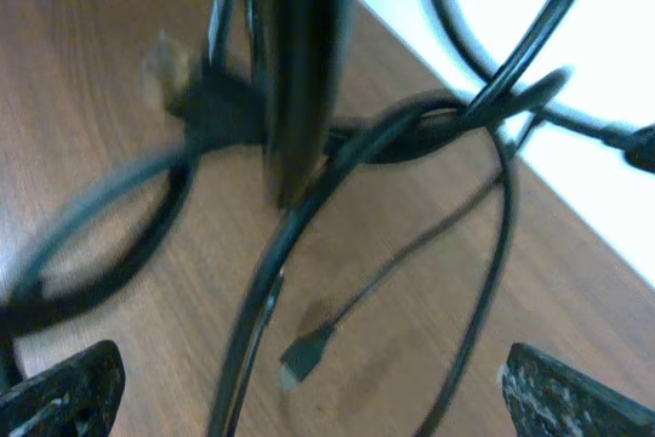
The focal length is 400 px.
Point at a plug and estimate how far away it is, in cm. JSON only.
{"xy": [301, 357], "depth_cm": 30.3}
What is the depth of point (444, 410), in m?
0.297
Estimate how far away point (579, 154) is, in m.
0.416
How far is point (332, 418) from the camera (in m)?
0.283
